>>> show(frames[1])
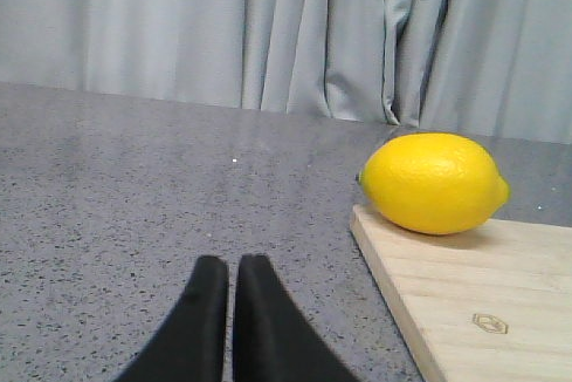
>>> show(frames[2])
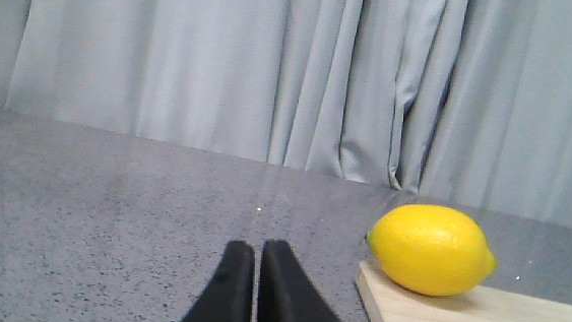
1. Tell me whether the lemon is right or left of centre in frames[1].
right
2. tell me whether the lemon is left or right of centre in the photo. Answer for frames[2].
right
